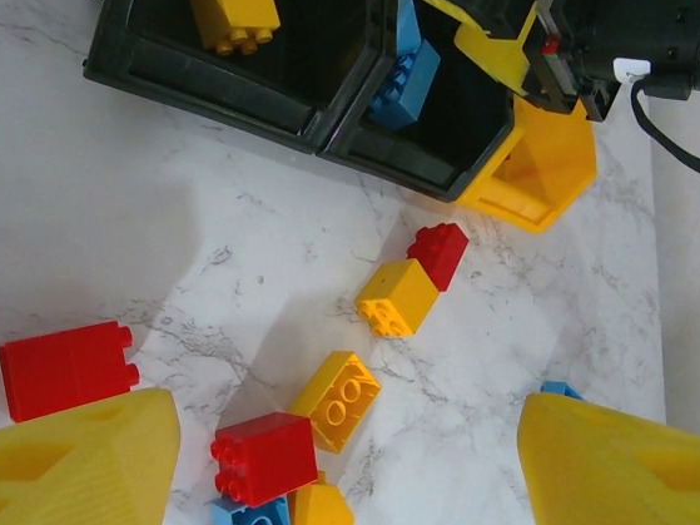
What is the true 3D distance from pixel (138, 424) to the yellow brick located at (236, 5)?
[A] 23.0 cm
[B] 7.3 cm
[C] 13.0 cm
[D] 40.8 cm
[A] 23.0 cm
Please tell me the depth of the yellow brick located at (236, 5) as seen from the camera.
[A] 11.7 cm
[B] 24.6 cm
[B] 24.6 cm
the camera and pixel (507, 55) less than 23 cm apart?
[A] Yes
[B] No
[B] No
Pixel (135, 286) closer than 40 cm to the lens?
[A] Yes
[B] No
[A] Yes
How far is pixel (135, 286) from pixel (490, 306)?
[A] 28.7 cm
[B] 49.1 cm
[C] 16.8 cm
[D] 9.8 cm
[A] 28.7 cm
